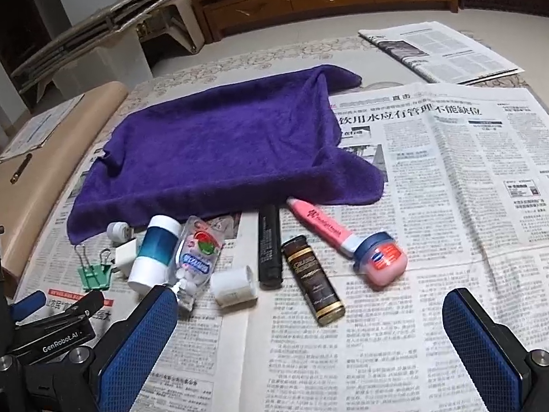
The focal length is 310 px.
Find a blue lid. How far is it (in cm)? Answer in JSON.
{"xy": [381, 237], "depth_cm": 24.1}
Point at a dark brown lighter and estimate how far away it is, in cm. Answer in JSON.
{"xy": [324, 303], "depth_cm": 22.6}
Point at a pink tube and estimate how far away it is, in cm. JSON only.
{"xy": [328, 228], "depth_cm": 26.7}
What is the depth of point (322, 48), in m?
0.55
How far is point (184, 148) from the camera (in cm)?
40.0
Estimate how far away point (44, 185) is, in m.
0.39
